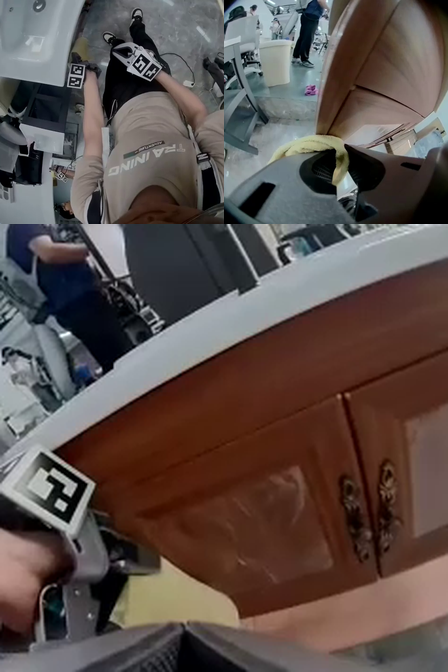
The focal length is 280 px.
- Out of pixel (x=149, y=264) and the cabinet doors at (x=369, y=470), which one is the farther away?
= pixel (x=149, y=264)
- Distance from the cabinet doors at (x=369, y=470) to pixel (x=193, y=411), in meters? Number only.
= 0.180
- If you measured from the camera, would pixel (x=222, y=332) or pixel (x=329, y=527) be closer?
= pixel (x=222, y=332)
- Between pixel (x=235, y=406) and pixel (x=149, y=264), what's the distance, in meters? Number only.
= 0.758
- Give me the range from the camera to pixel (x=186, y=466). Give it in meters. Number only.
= 0.264
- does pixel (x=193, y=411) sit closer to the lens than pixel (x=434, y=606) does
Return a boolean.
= true
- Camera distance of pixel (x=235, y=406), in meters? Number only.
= 0.236
